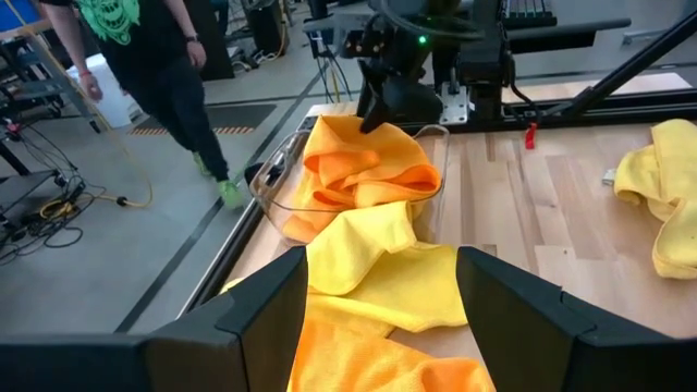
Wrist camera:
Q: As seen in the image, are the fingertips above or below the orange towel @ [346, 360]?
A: In the image, the fingertips are above the orange towel @ [346, 360].
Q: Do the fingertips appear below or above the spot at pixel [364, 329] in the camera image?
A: In the camera image, the fingertips are above the spot at pixel [364, 329].
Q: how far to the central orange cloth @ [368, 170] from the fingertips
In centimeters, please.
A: 34.6 centimeters from the fingertips.
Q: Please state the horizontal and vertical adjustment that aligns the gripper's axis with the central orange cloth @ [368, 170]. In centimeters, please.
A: Shift 1.0 centimeters to the right and 6.4 centimeters down.
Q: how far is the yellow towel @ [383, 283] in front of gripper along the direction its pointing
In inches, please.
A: Something like 10.8 inches.
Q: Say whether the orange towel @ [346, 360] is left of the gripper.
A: yes
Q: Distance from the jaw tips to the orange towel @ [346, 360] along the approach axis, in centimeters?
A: About 18.2 centimeters along the axis.
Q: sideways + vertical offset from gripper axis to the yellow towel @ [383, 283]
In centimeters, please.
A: The in-plane displacement from the gripper axis to the yellow towel @ [383, 283] amounts to 2.8 centimeters to the right and 18.9 centimeters down.
